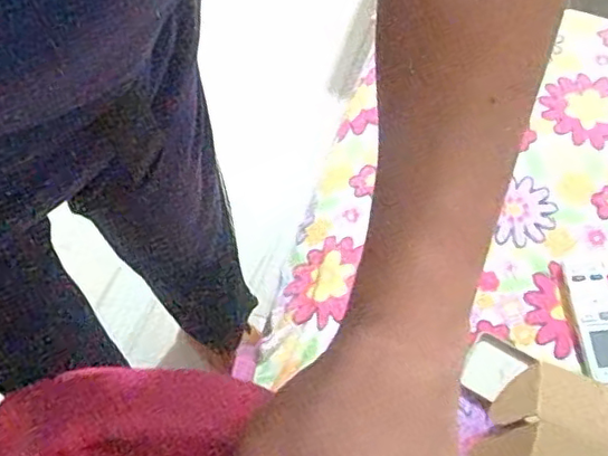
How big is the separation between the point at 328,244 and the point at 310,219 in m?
0.06

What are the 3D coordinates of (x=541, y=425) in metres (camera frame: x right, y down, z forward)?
(0.226, 0.188, 0.615)

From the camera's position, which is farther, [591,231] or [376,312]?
[591,231]

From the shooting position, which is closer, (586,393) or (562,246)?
(586,393)

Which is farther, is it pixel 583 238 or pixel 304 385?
pixel 583 238

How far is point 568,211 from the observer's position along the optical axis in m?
0.84

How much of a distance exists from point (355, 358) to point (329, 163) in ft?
2.26

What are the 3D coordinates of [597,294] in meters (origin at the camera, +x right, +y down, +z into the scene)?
(0.344, 0.078, 0.756)

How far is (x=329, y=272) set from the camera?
0.78 meters

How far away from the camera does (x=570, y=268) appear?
0.77m

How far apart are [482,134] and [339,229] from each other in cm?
59.8

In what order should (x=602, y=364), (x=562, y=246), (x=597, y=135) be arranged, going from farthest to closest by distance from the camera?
(x=597, y=135) > (x=562, y=246) > (x=602, y=364)

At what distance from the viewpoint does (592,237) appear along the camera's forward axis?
0.81 m

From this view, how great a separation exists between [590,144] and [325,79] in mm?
704

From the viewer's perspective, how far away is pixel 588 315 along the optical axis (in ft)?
2.45

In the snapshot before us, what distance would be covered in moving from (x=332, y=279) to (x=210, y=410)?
0.50 m

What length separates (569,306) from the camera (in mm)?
759

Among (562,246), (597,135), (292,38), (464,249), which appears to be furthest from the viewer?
(292,38)

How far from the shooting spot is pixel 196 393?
11.50 inches

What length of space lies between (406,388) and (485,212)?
71 millimetres

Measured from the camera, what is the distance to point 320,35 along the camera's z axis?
1507mm

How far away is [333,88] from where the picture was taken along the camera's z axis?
1452 millimetres

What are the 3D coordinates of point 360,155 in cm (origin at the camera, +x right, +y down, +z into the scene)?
(7.7, -9.8, 89.2)
